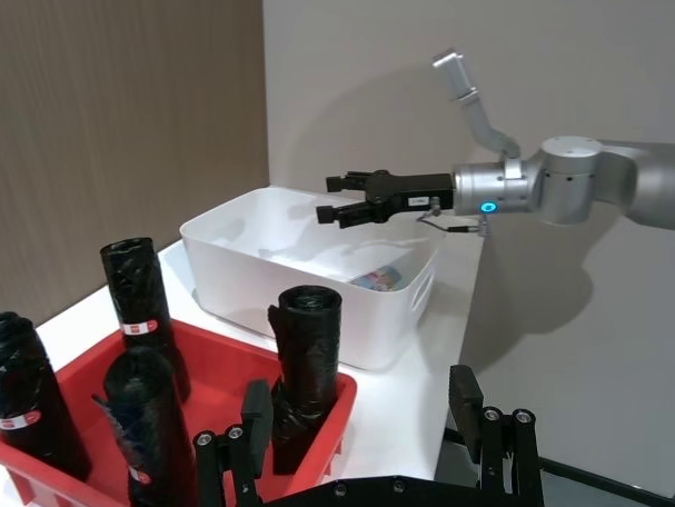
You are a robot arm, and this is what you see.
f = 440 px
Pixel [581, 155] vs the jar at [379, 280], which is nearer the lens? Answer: Pixel [581, 155]
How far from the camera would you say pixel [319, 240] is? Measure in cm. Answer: About 67.7 cm
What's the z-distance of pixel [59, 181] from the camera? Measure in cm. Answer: About 53.4 cm
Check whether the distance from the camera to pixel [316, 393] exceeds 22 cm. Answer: Yes
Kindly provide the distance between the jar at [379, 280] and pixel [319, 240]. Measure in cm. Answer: About 11.1 cm
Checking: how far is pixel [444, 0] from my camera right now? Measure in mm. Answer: About 739 mm
